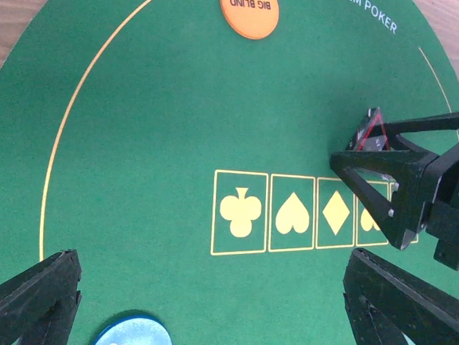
In standard pixel coordinates, does the orange disc seen at (249, 1) have a larger x-coordinate than the blue disc seen at (133, 329)?
1: no
2: yes
Answer: 2
Suppose a hand presses on the camera-view right side of the blue disc seen at (133, 329) and shoves it sideways; will the blue disc seen at (133, 329) go away from the gripper or toward the gripper?
1: away from the gripper
2: toward the gripper
Answer: 1
Looking from the bottom of the picture upward, is the blue disc seen at (133, 329) seen later than the orange disc seen at (249, 1)?
1: no
2: yes
Answer: 1
